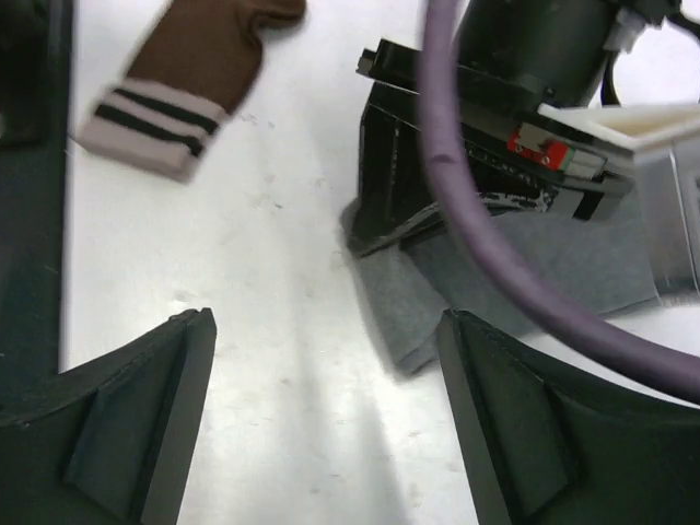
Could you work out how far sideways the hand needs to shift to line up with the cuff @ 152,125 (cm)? left: 10.6 centimetres
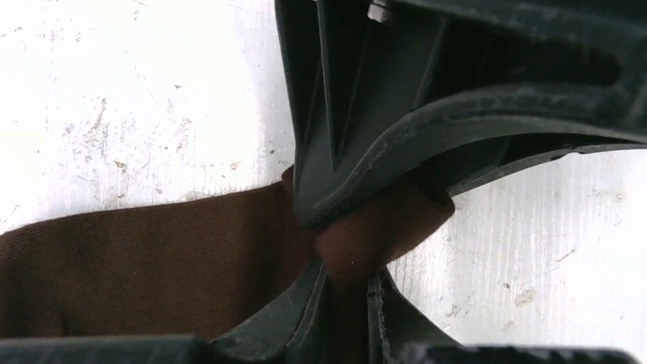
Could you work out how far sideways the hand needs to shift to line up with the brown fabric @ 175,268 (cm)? left: 6.9 centimetres
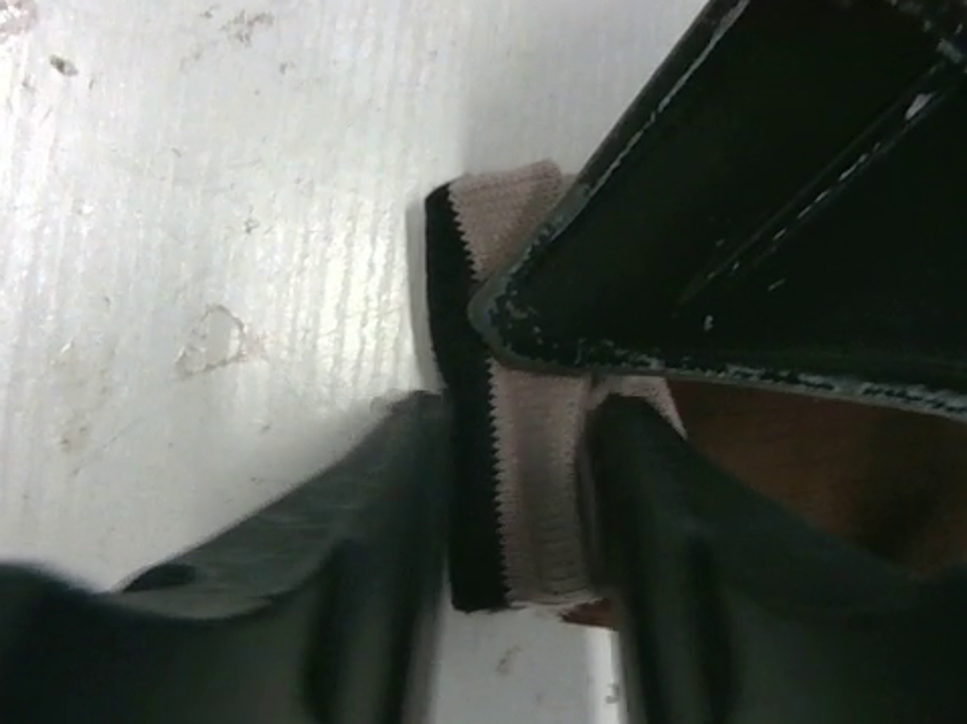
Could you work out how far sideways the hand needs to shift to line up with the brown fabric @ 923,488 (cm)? right: 7.9 centimetres
